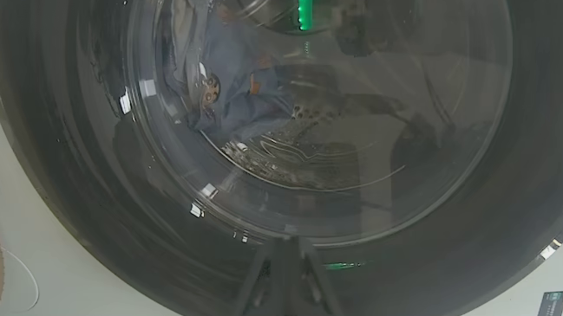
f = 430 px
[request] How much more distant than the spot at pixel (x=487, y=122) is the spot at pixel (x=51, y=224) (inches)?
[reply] 3.9
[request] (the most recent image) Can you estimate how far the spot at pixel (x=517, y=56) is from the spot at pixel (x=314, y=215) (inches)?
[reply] 8.3
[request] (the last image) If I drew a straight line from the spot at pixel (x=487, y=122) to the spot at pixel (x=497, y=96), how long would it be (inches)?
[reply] 0.8
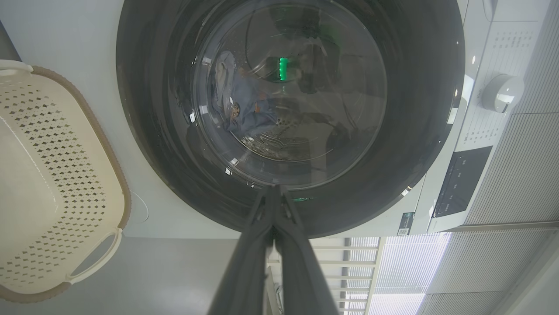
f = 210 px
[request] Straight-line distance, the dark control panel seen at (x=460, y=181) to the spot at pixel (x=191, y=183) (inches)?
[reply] 19.4
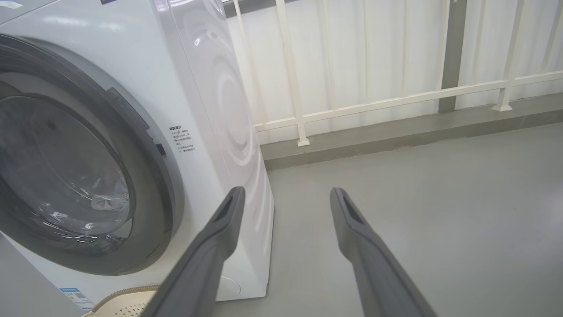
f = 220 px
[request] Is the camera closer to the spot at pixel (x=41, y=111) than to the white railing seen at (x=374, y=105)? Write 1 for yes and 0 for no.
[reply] 1
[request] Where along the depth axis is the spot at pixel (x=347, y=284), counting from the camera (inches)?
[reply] 22.7
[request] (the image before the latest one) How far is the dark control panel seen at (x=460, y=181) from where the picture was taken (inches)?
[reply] 15.4
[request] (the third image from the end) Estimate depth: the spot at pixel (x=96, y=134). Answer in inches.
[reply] 13.6
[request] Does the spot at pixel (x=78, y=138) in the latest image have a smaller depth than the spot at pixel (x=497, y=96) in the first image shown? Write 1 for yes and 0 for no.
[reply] 0
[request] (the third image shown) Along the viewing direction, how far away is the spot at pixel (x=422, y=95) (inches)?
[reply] 47.8
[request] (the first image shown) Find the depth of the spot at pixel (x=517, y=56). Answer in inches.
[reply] 12.0
